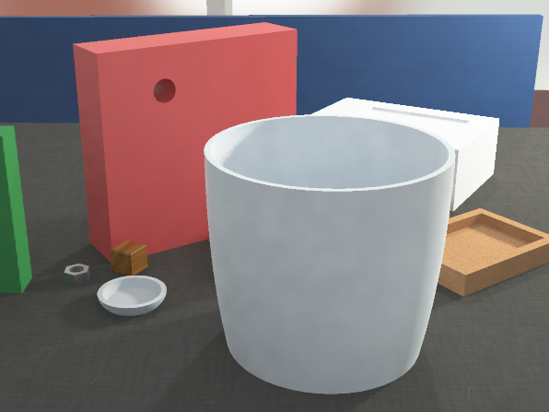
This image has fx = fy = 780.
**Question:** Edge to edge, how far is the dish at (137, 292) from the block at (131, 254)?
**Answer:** 16 millimetres.

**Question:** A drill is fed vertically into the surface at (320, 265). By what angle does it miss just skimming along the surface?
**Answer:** 3 deg.

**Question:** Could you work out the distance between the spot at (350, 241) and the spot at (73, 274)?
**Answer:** 283 millimetres.

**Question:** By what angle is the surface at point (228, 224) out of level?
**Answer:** 88 deg.

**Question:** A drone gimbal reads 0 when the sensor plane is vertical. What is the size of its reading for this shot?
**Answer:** 22 deg.

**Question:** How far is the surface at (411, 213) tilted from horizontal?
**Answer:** 89 deg.

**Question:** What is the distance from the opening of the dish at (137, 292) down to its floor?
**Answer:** 8 millimetres.

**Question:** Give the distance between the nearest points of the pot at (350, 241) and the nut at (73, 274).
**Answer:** 135 millimetres.

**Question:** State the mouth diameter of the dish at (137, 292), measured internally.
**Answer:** 47 millimetres.

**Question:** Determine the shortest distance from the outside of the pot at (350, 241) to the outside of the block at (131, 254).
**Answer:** 106 millimetres.

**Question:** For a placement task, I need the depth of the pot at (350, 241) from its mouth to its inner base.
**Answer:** 140 millimetres.

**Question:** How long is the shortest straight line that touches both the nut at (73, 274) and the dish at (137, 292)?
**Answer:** 27 millimetres.

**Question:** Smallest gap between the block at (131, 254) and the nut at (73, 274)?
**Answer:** 19 millimetres.

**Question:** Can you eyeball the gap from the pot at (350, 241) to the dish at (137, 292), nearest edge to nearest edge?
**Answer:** 56 millimetres.

